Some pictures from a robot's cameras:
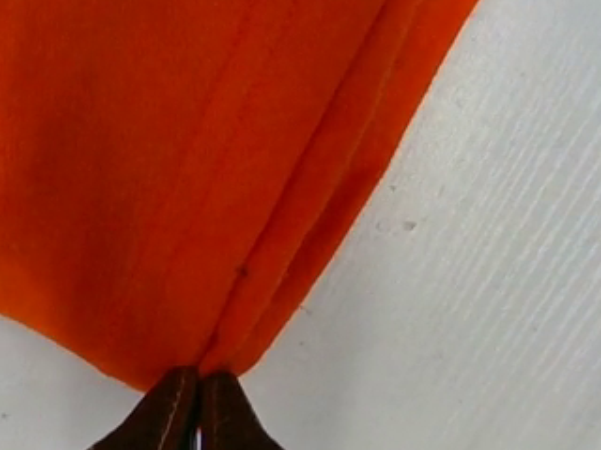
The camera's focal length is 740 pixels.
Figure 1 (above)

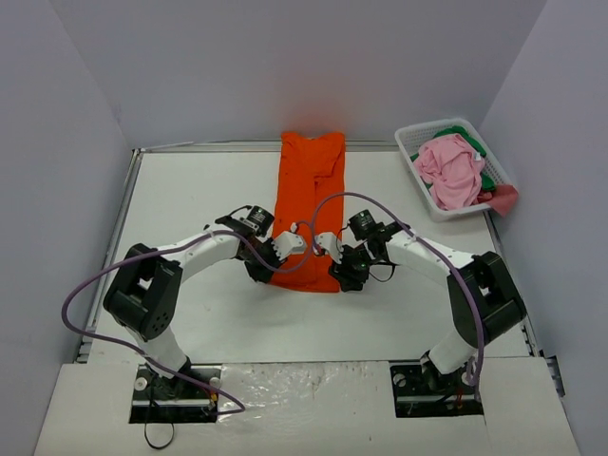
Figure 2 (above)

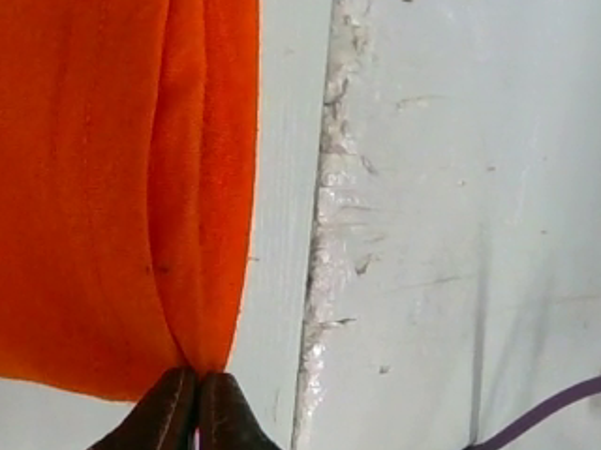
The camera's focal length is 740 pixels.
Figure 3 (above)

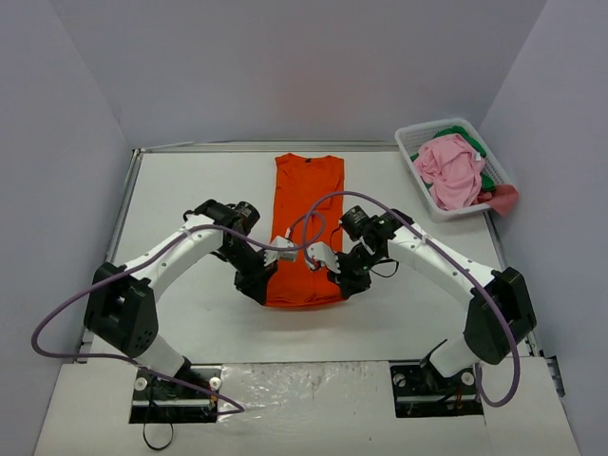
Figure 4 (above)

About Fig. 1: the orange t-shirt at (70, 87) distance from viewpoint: 0.14 m
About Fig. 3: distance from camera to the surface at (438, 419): 0.36 m
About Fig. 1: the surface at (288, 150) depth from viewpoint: 0.15 m
